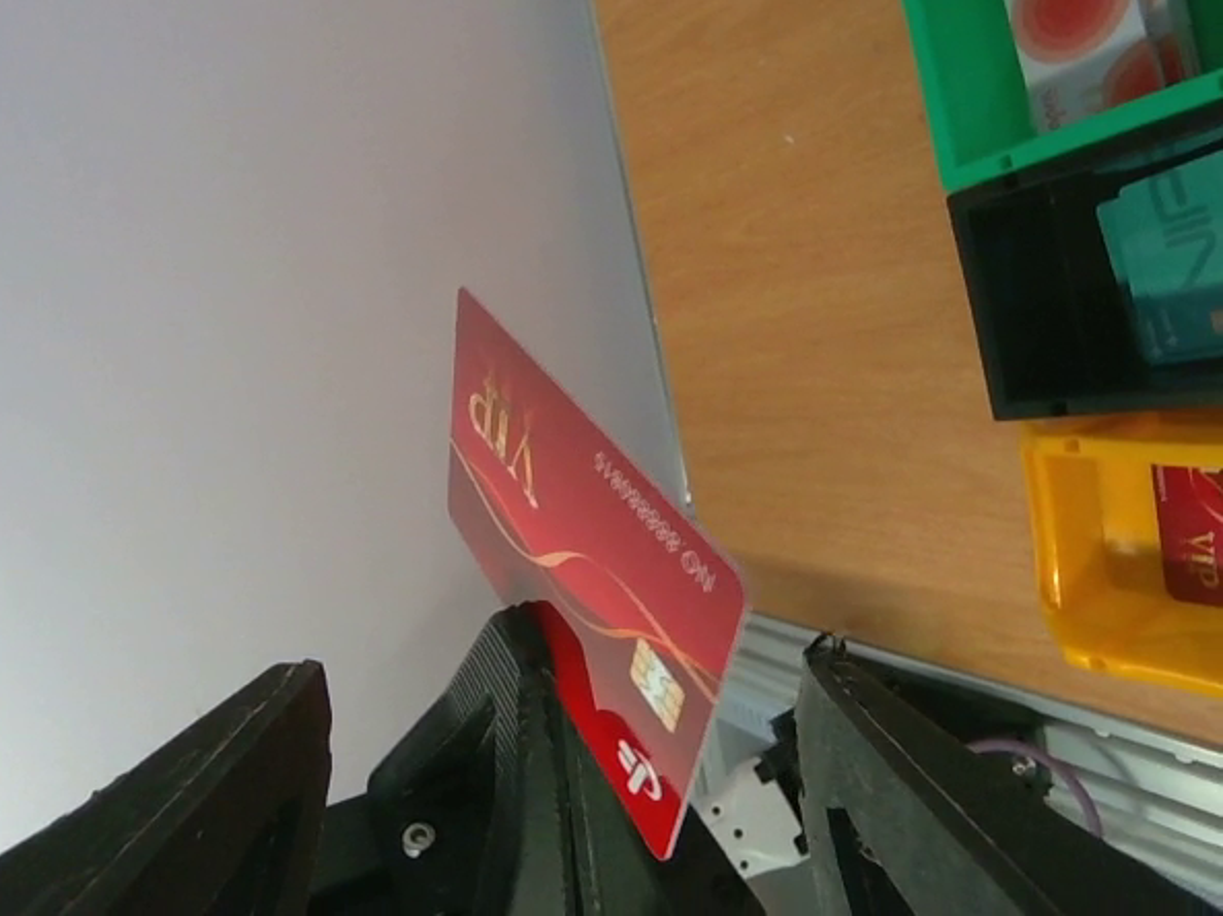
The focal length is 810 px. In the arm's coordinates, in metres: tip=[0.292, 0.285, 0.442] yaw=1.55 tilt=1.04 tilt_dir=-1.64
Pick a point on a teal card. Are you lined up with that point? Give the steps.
Teal card: pixel (1172, 277)
Going straight down, the gripper lands at: (680, 653)
Offset right in the picture ≈ -0.118 m, ignoring height (the point only appears right of the landing spot because of the viewpoint)
Offset up in the picture ≈ -0.024 m, ignoring height (the point only appears above the landing spot because of the viewpoint)
Picture right, in the arm's axes = (cos(yaw), sin(yaw)) = (cos(1.55), sin(1.55)) = (0.021, 1.000)
Picture up, in the arm's axes = (-sin(yaw), cos(yaw)) = (-1.000, 0.021)
Move = offset right × picture right + offset up × picture up = -0.118 × (0.021, 1.000) + (-0.024) × (-1.000, 0.021) = (0.022, -0.119) m
Target = tip + move = (0.292, 0.285) + (0.022, -0.119) = (0.314, 0.166) m
Distance to move = √(0.022² + (-0.119)²) = 0.121 m
Lined up (within 0.02 m)? 0.121 ≥ 0.02, so no
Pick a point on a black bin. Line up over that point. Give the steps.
Black bin: pixel (1059, 318)
Going straight down, the gripper lands at: (680, 653)
Offset right in the picture ≈ -0.162 m, ignoring height (the point only appears right of the landing spot because of the viewpoint)
Offset up in the picture ≈ -0.055 m, ignoring height (the point only appears above the landing spot because of the viewpoint)
Picture right, in the arm's axes = (cos(yaw), sin(yaw)) = (cos(1.55), sin(1.55)) = (0.021, 1.000)
Picture up, in the arm's axes = (-sin(yaw), cos(yaw)) = (-1.000, 0.021)
Move = offset right × picture right + offset up × picture up = -0.162 × (0.021, 1.000) + (-0.055) × (-1.000, 0.021) = (0.052, -0.163) m
Target = tip + move = (0.292, 0.285) + (0.052, -0.163) = (0.344, 0.122) m
Distance to move = √(0.052² + (-0.163)²) = 0.171 m
Lined up to begin with (within 0.02 m)? 0.171 ≥ 0.02, so no
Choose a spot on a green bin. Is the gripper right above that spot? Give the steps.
Green bin: pixel (1028, 71)
Going straight down, the gripper lands at: (680, 653)
Offset right in the picture ≈ -0.196 m, ignoring height (the point only appears right of the landing spot because of the viewpoint)
Offset up in the picture ≈ 0.067 m
Picture right, in the arm's axes = (cos(yaw), sin(yaw)) = (cos(1.55), sin(1.55)) = (0.021, 1.000)
Picture up, in the arm's axes = (-sin(yaw), cos(yaw)) = (-1.000, 0.021)
Move = offset right × picture right + offset up × picture up = -0.196 × (0.021, 1.000) + 0.067 × (-1.000, 0.021) = (-0.071, -0.195) m
Target = tip + move = (0.292, 0.285) + (-0.071, -0.195) = (0.221, 0.090) m
Distance to move = √((-0.071)² + (-0.195)²) = 0.208 m
Lined up (within 0.02 m)? 0.208 ≥ 0.02, so no
